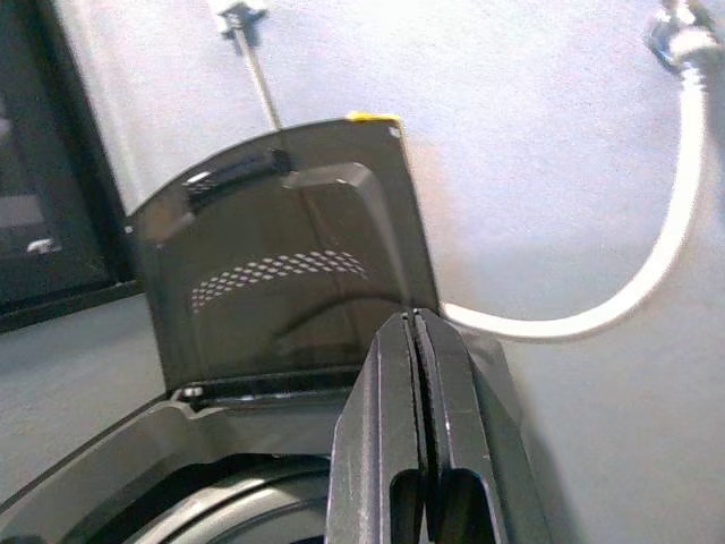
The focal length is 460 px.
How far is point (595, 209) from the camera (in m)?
0.515
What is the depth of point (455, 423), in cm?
7.2
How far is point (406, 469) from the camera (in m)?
0.067
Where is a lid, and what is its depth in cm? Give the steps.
Position in the image: (280, 249)
Opposite edges: (256, 140), (309, 375)
Apparent span = √((309 - 256)² + (375 - 140)²) = 241 px
Actual span ≈ 27.9 cm
Depth = focal length × actual span / apparent span = 460 × 27.9 / 241 = 53.3 cm
